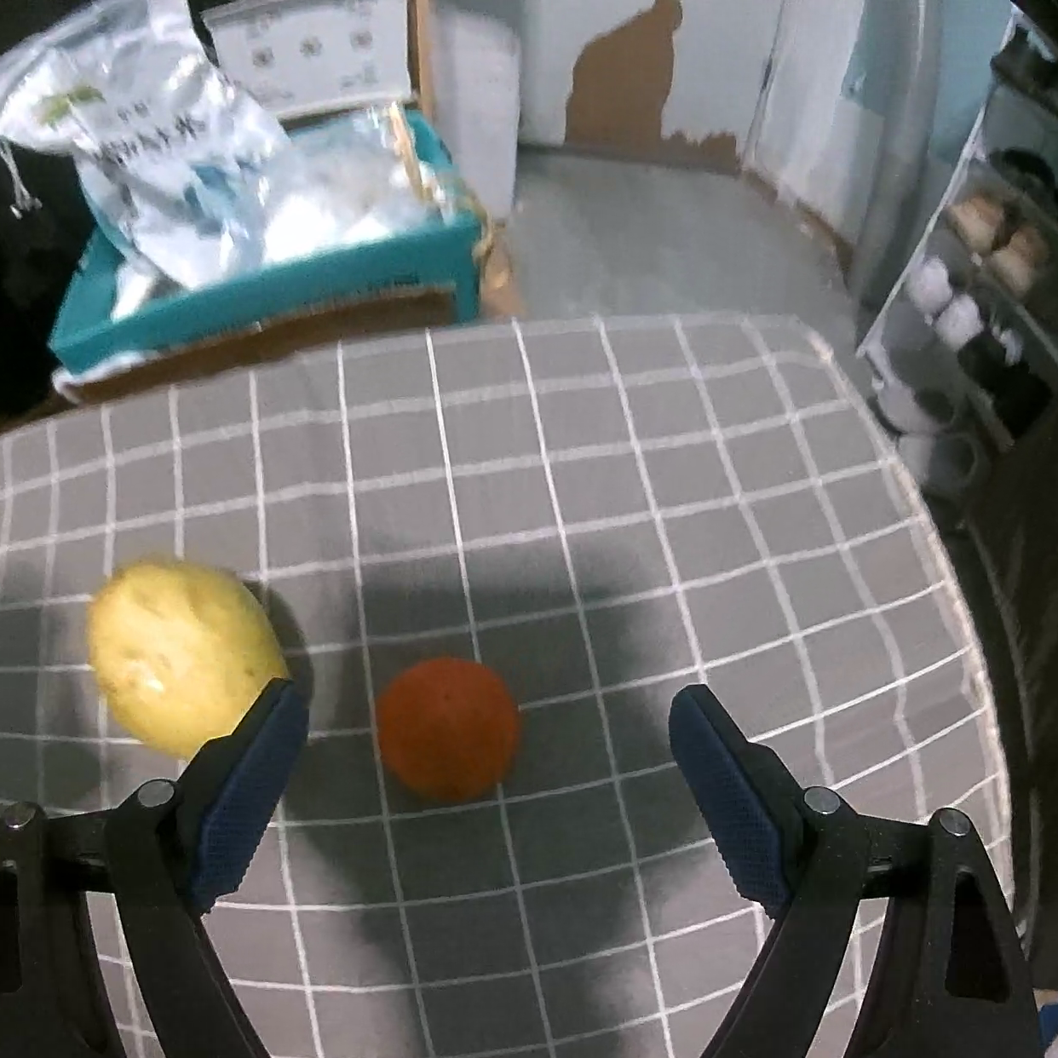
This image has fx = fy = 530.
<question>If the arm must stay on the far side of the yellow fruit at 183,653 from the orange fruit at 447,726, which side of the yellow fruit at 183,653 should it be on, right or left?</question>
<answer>left</answer>
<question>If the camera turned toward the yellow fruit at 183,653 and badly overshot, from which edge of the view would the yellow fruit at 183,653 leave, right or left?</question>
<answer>right</answer>
